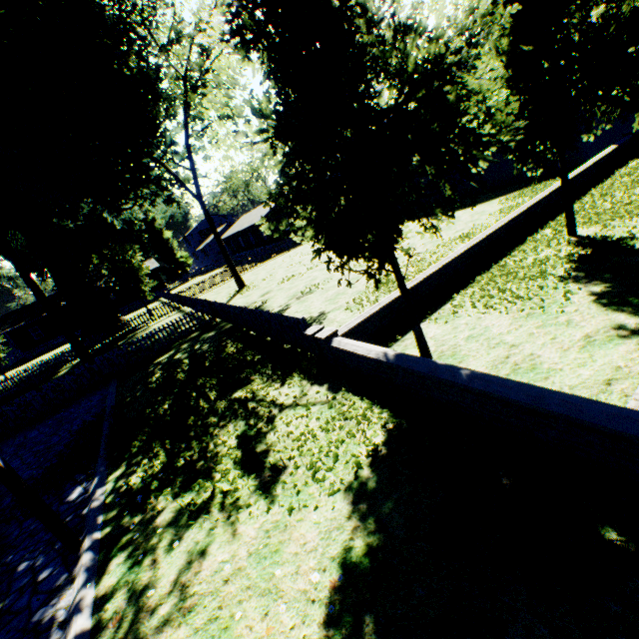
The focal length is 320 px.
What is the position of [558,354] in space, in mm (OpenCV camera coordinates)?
(4096, 607, 5473)

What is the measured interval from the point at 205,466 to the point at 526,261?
10077 mm

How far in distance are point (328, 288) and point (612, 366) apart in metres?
11.6

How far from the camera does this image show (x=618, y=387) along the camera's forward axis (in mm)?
4457

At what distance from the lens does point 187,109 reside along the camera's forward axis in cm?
2005

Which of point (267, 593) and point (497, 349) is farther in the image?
point (497, 349)

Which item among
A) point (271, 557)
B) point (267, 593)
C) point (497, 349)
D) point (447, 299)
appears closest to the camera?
point (267, 593)

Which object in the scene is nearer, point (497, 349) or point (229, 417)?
point (497, 349)

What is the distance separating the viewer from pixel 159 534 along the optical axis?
535cm

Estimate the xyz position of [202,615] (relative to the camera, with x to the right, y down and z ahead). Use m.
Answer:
(-1.43, 3.60, 3.89)

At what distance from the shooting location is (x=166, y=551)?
4973mm

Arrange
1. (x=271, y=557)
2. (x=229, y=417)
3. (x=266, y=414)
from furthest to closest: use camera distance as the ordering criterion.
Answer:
1. (x=229, y=417)
2. (x=266, y=414)
3. (x=271, y=557)

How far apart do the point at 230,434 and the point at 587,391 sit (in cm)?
657

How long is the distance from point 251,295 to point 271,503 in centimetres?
1792

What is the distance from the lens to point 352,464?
5.07 meters

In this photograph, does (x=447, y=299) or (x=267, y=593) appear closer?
(x=267, y=593)

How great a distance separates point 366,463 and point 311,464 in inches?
38.6

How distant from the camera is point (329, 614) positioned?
133 inches

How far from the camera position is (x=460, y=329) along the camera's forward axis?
7.41 metres

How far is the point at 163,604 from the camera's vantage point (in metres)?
4.21

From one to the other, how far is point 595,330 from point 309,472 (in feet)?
18.3

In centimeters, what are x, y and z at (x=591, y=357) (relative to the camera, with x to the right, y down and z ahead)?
(437, 62, 513)

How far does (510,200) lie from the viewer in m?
17.0
